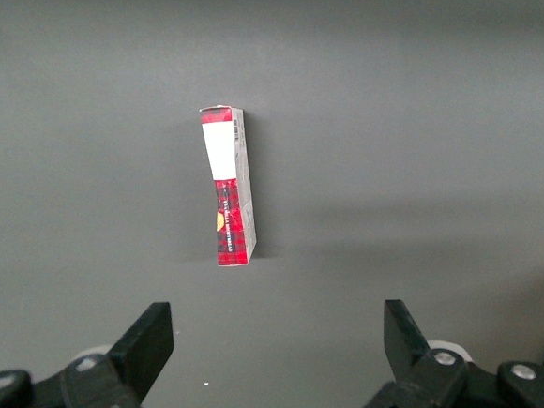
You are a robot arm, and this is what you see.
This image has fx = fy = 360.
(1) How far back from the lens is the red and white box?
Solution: The distance between the camera and the red and white box comes out to 433 millimeters.
